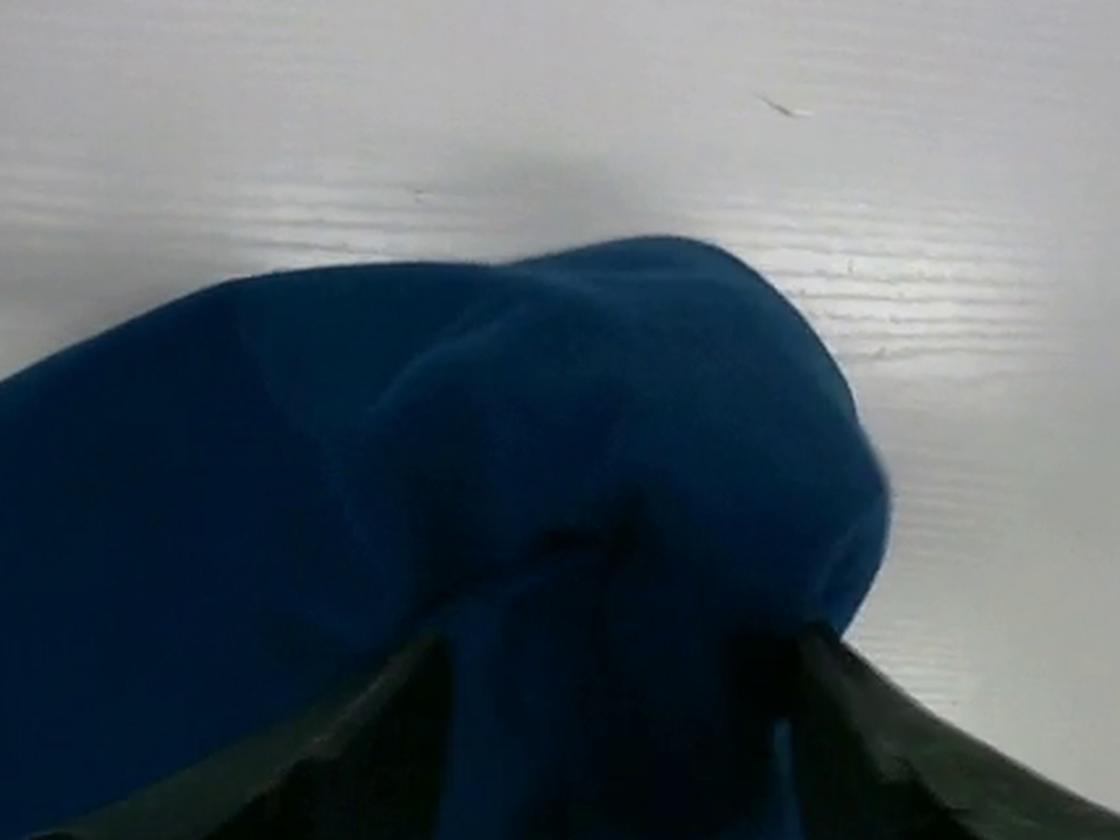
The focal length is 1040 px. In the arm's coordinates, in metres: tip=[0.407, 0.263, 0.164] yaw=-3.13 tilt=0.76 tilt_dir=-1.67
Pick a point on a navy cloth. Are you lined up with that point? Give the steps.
Navy cloth: pixel (587, 461)
Going straight down, the gripper lands at: (617, 648)
Error right in the picture: about -0.004 m
Error up in the picture: about 0.027 m
Picture right, in the arm's axes = (cos(yaw), sin(yaw)) = (cos(-3.13), sin(-3.13)) = (-1.000, -0.012)
Picture up, in the arm's axes = (-sin(yaw), cos(yaw)) = (0.012, -1.000)
Move = error right * picture right + error up * picture up = -0.004 * (-1.000, -0.012) + 0.027 * (0.012, -1.000) = (0.004, -0.027) m
Goal = tip + move = (0.407, 0.263) + (0.004, -0.027) = (0.411, 0.236) m
Distance to move = sqrt(0.004^2 + (-0.027)^2) = 0.027 m
Lined up (within 0.02 m)? 0.027 >= 0.02, so no
